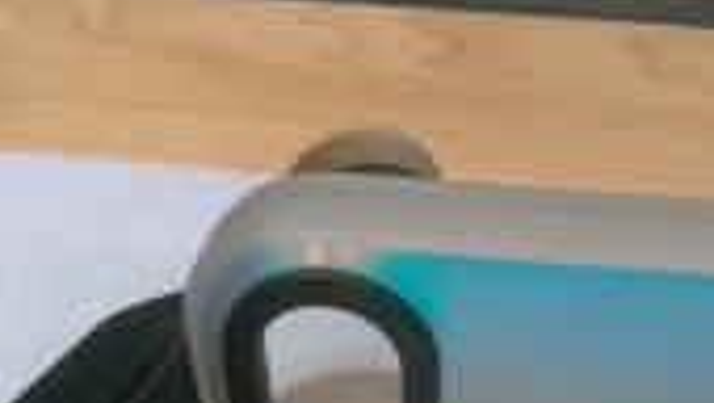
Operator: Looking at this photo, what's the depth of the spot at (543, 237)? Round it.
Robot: 3 inches
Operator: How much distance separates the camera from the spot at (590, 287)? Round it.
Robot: 3 inches
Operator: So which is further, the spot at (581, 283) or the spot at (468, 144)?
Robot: the spot at (468, 144)
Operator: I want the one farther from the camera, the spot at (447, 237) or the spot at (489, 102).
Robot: the spot at (489, 102)
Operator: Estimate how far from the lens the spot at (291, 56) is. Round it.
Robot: 13 inches
